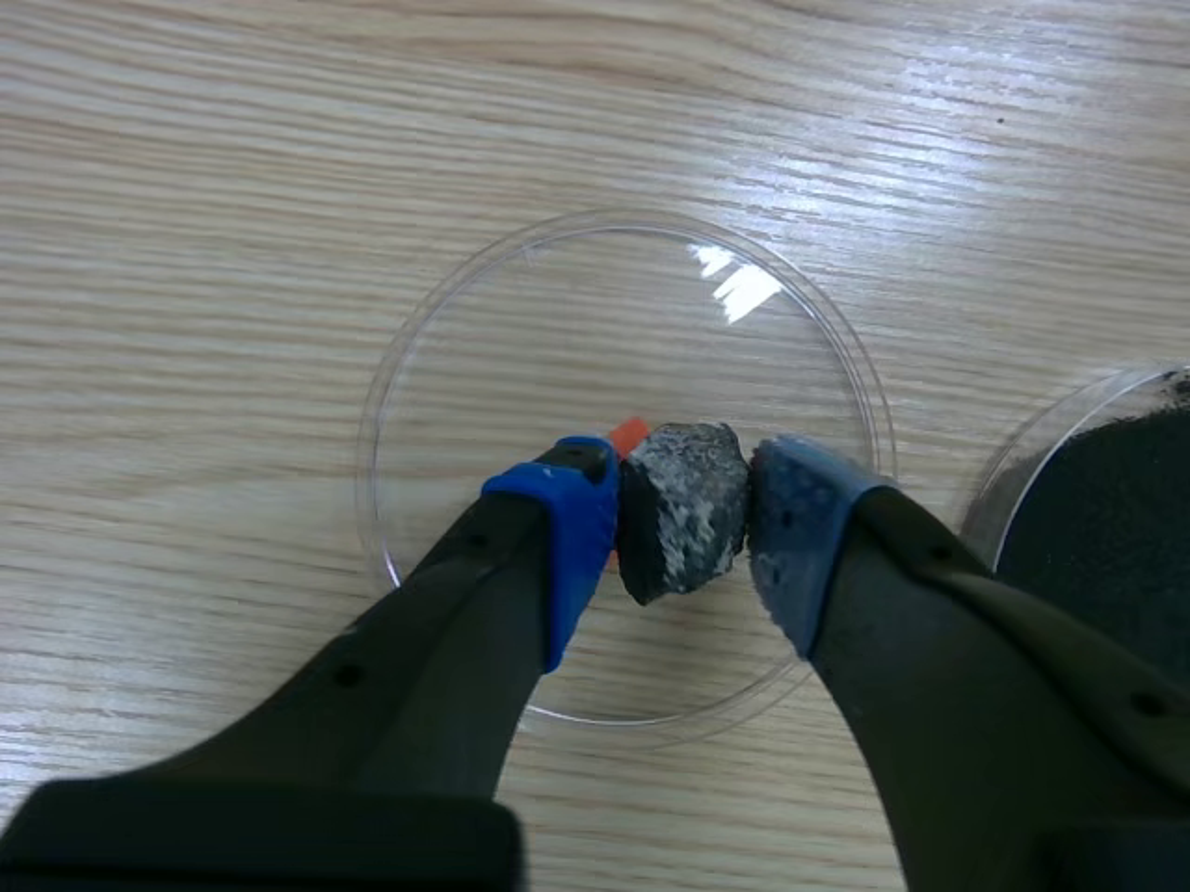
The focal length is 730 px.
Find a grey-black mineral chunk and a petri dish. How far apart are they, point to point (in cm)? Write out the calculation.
Grey-black mineral chunk: pixel (683, 482), depth ≈ 13.1 cm
Petri dish: pixel (605, 316), depth ≈ 13.8 cm
Difference across the image ≈ 3.4 cm
Depth difference = 13.8 - 13.1 = 0.7 cm
Distance = √(difference across the image² + depth difference²) = √(3.4² + 0.7²) = 3.5 cm
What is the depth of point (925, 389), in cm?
14.2
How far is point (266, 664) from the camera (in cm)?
13.6
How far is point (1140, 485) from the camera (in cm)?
14.0
